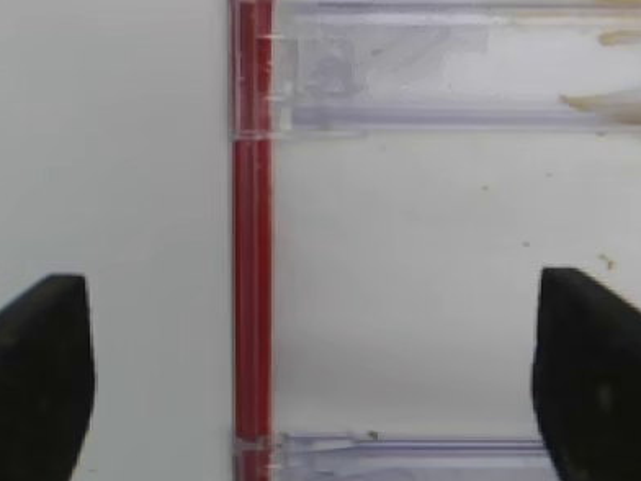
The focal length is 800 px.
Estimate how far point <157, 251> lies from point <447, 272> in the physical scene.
They're about 3.3 inches apart.
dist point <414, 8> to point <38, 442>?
About 5.6 inches.
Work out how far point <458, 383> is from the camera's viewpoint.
Depth: 9.8 inches.
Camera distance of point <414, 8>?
About 7.9 inches.
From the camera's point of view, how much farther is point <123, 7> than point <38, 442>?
It's 3.8 inches farther away.
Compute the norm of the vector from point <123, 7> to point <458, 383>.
Around 5.7 inches, point to point.
